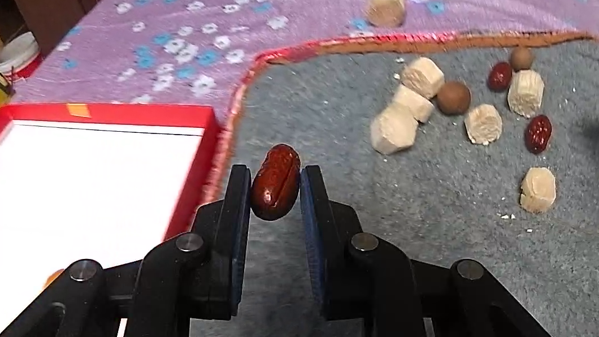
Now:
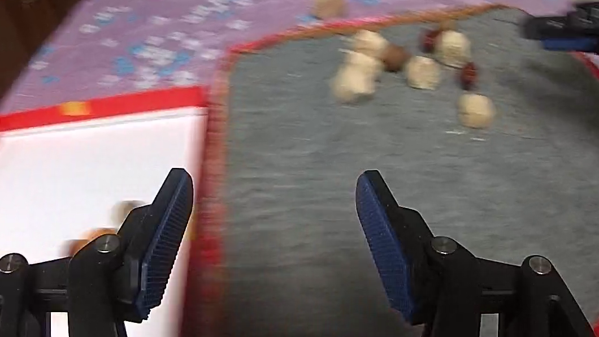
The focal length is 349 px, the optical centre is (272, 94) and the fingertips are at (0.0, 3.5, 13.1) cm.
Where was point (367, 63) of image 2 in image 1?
[414, 102]
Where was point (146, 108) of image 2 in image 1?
[147, 122]
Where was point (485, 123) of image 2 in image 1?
[543, 206]
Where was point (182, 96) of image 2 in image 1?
[186, 114]
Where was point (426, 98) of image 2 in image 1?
[480, 158]
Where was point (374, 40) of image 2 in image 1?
[428, 70]
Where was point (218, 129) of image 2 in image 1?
[220, 164]
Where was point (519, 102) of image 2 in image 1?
[590, 179]
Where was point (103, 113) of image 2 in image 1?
[104, 119]
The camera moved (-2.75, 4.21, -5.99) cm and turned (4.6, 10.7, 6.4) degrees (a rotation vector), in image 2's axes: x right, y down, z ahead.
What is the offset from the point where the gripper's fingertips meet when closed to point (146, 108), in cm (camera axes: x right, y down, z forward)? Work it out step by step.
Same point in image 1: (147, 122)
Lens distortion: small
Corrected for the turn = (147, 122) rotated by (-4.6, -10.7, -6.4) degrees = (71, 174)
Shift in x = 71 − 146 = -75 px
Pixels from centre = 71 − 272 = -201 px
Depth = (focal length × move right − pixels from centre × move ahead) / shift = (349 × (-2.75) − (-201) × (-5.99)) / (-75) = (-959.75 − 1203.99) / (-75) = -2163.74 / (-75) = 28.8 cm
Right of the camera ≈ -10.9 cm
Down from the camera ≈ 1.2 cm
Offset = (right, down, depth) − fingertips = (-10.9, 1.2, 28.8) − (0.0, 3.5, 13.1) = (-10.9, -2.3, 15.7) cm
Between the fingers? no
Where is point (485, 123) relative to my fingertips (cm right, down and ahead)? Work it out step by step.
Same point in image 1: (543, 206)
Lens distortion: too large to triangulate
Estimated depth ≈ 23.8 cm
Right of the camera ≈ 16.8 cm
Down from the camera ≈ 2.3 cm
Offset = (right, down, depth) − fingertips = (16.8, 2.3, 23.8) − (0.0, 3.5, 13.1) = (16.8, -1.2, 10.7) cm
Between the fingers? no
